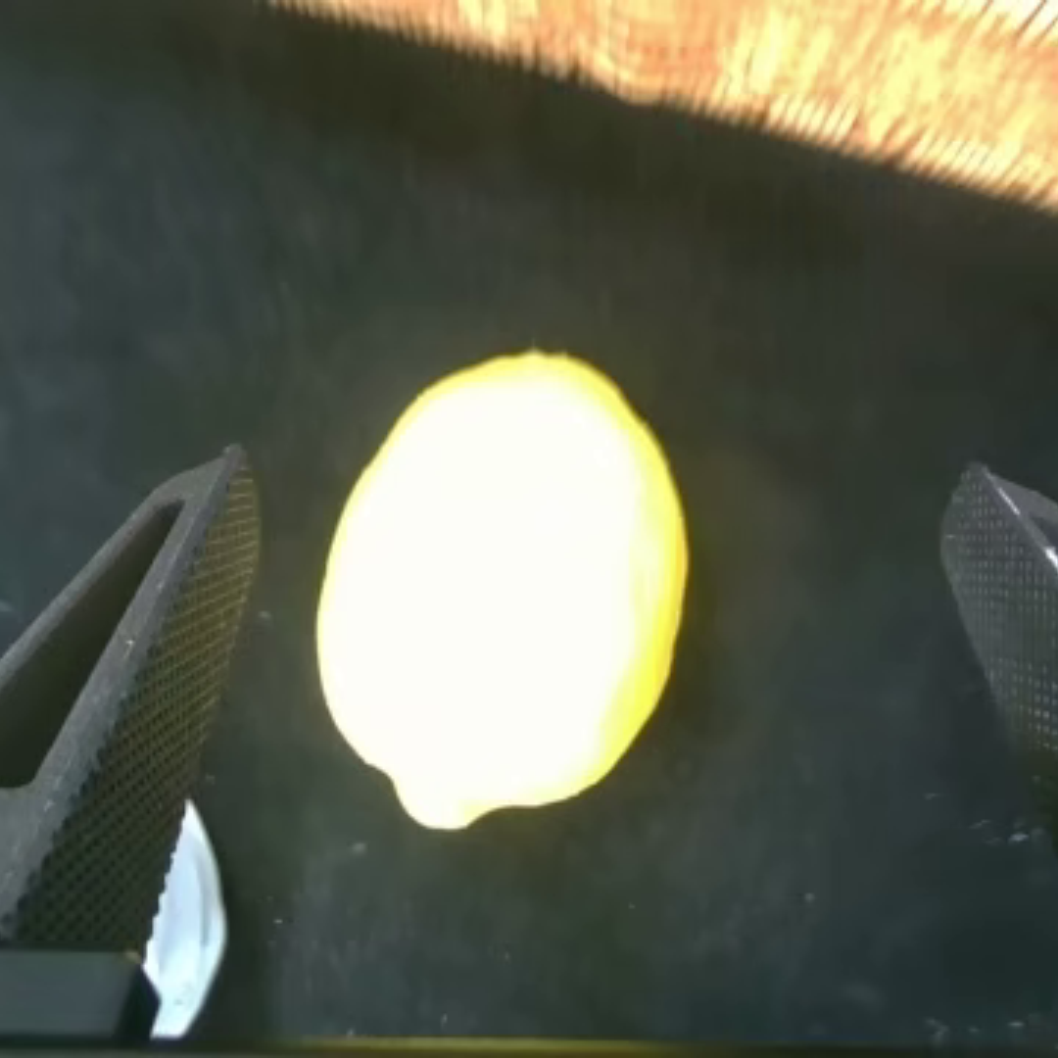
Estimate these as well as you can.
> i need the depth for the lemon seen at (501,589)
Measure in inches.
6.5 inches
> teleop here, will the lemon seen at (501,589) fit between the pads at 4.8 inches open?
Yes
